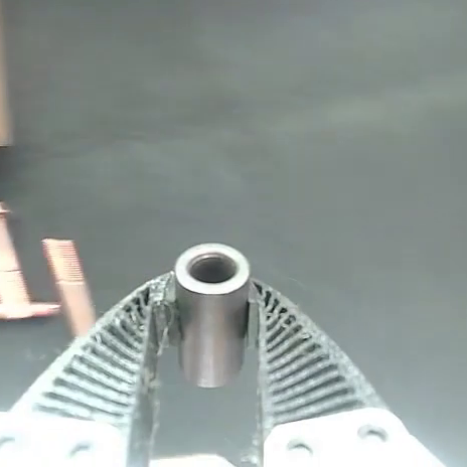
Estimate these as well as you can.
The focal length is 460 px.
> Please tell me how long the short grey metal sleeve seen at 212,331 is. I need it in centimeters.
4 cm
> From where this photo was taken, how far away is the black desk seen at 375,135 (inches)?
13 in
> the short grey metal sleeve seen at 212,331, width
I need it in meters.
0.02 m
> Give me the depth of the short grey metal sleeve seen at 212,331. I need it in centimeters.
12 cm
